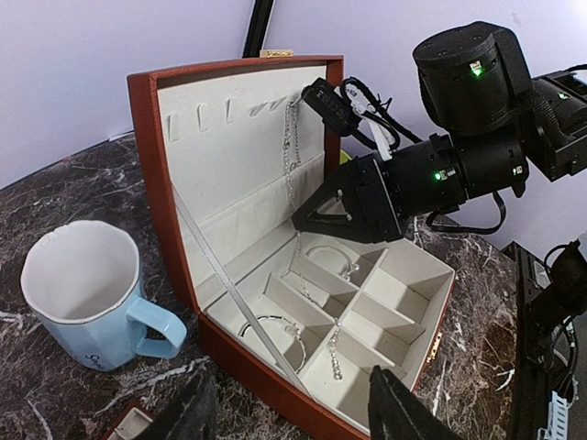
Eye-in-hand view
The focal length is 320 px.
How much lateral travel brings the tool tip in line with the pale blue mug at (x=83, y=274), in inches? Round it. Should be 6 in left.
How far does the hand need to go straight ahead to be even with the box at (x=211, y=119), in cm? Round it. Estimated 15 cm.
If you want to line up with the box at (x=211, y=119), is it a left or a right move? Going by the photo, left.
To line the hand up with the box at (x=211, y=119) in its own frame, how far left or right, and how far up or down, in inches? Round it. Move 2 in left and 3 in up.
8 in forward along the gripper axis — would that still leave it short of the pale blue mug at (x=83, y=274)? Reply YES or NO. NO
